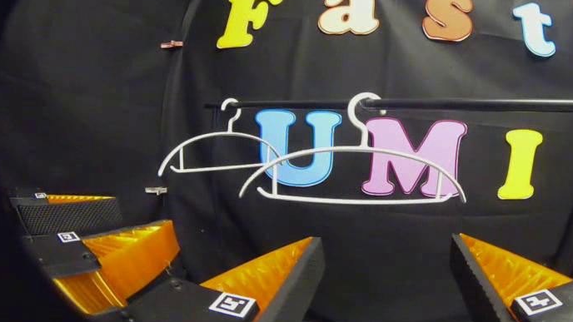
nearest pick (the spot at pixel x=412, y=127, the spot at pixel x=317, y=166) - the spot at pixel x=412, y=127
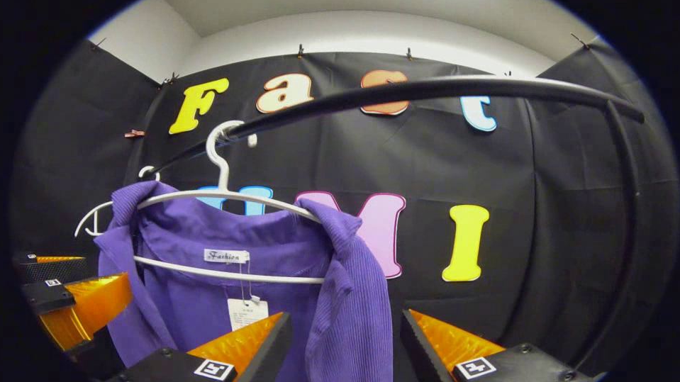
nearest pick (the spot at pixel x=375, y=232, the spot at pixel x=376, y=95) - the spot at pixel x=376, y=95
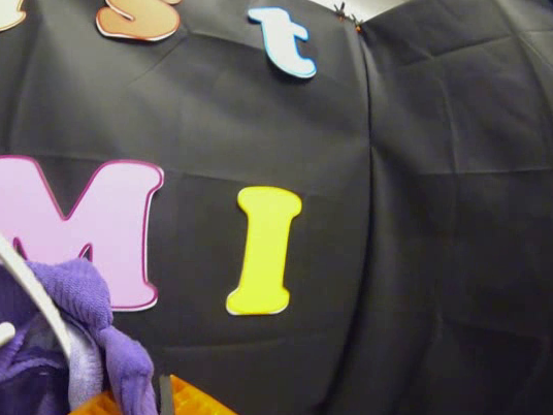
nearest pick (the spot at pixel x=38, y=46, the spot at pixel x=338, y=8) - the spot at pixel x=38, y=46
